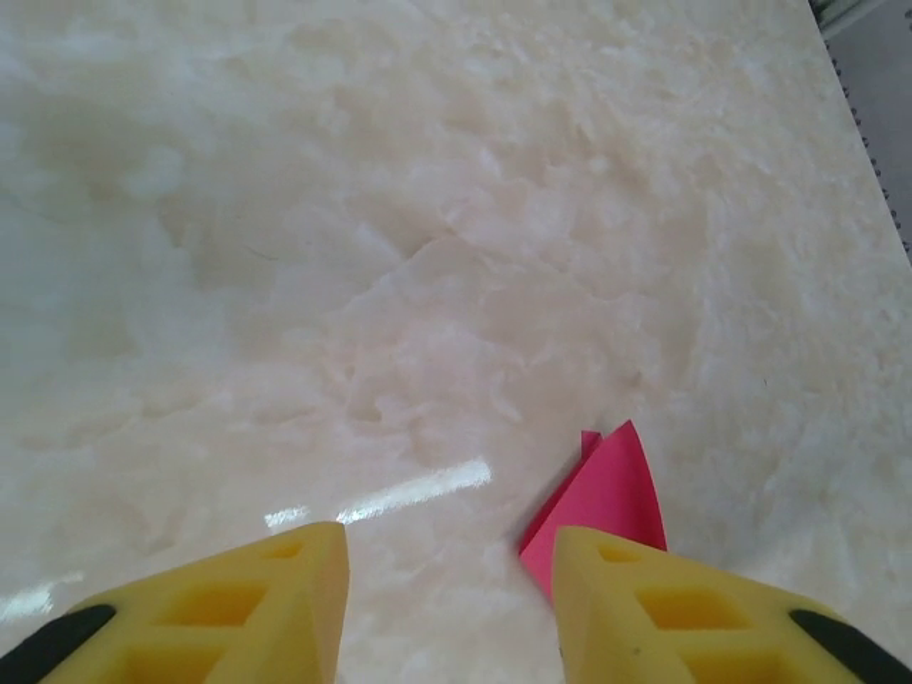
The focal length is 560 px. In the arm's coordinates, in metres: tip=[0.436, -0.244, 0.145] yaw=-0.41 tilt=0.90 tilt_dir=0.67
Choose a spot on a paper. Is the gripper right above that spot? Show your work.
Paper: at (606, 495)
Spot straight below the gripper: (269, 536)
Offset right in the image ≈ 0.156 m
Offset up in the image ≈ 0.019 m
Image right, in the arm's axes = (cos(yaw), sin(yaw)) = (cos(-0.41), sin(-0.41)) = (0.917, -0.399)
Image up, in the arm's axes = (-sin(yaw), cos(yaw)) = (0.399, 0.917)
Move = offset right * image right + offset up * image up = 0.156 * (0.917, -0.399) + 0.019 * (0.399, 0.917) = (0.151, -0.045) m
Target = tip + move = (0.436, -0.244) + (0.151, -0.045) = (0.587, -0.289) m
Distance to move = sqrt(0.151^2 + (-0.045)^2) = 0.158 m
Lined up (within 0.02 m)? 0.158 >= 0.02, so no
